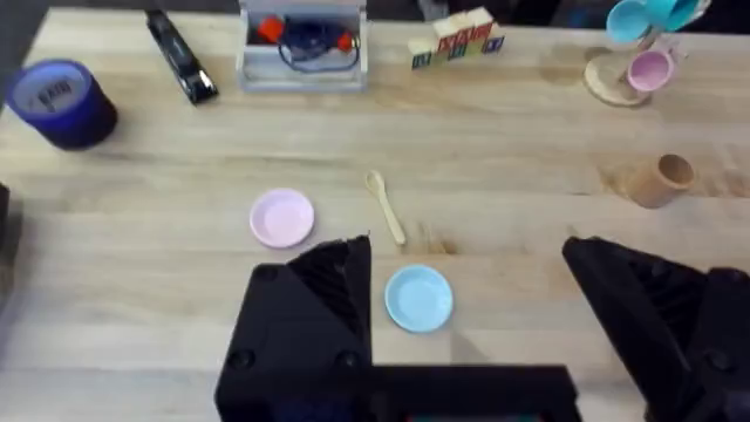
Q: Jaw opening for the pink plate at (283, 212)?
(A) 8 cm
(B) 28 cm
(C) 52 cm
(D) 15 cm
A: A
